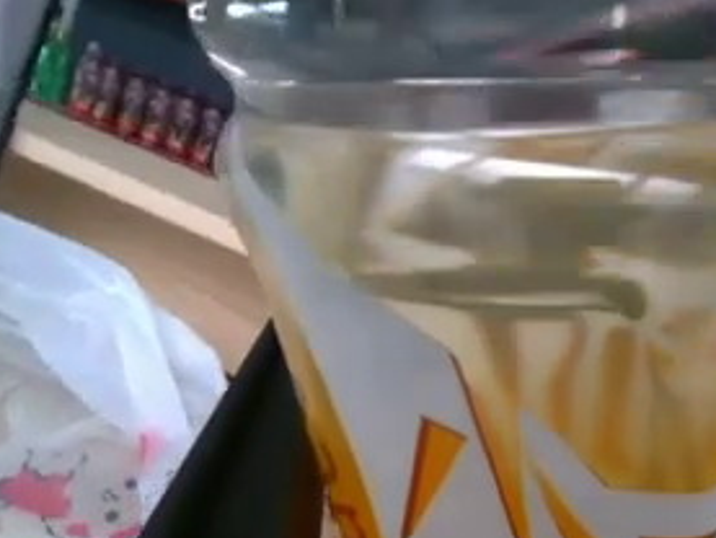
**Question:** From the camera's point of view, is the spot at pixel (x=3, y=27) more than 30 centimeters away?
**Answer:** yes

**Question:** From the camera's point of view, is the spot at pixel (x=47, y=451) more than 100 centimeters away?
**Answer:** no

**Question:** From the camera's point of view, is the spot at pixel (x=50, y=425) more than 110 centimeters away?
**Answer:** no

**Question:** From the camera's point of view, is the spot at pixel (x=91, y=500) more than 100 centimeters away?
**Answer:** no

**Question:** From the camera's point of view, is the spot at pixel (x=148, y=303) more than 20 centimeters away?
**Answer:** yes

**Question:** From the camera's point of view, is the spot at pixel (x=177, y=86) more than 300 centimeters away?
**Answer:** no

